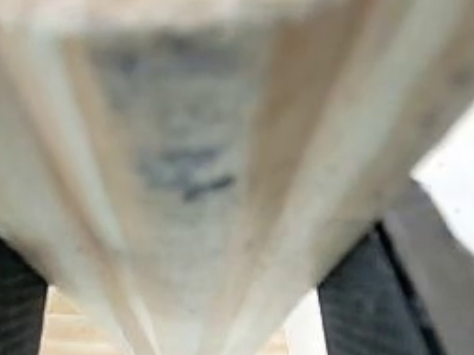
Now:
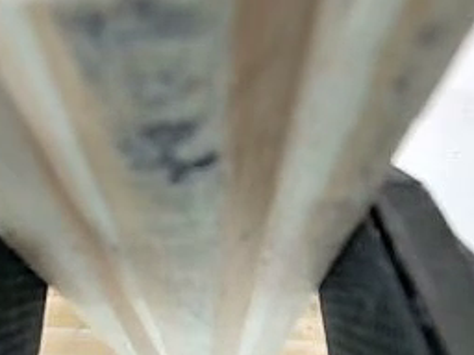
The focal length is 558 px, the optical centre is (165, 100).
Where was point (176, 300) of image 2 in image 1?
on the gripper
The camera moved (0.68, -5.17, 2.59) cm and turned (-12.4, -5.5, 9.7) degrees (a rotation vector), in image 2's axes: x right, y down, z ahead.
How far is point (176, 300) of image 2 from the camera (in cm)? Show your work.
Same point in image 1: it moves with the camera, so can't triangulate
Estimated depth ≈ 8.1 cm
